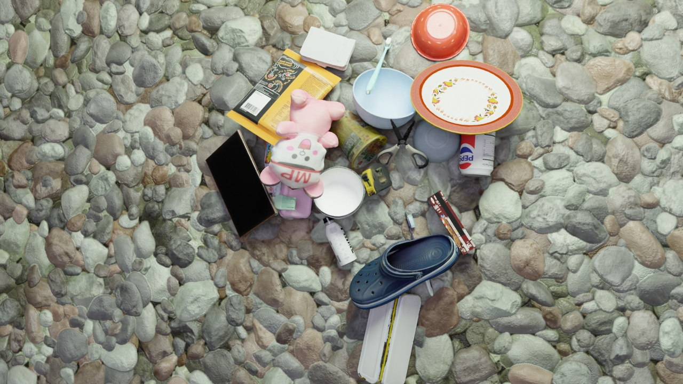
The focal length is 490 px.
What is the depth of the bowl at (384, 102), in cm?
106.6
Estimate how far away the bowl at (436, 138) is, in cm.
107.4
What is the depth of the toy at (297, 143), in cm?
103.0
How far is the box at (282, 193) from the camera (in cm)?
113.1
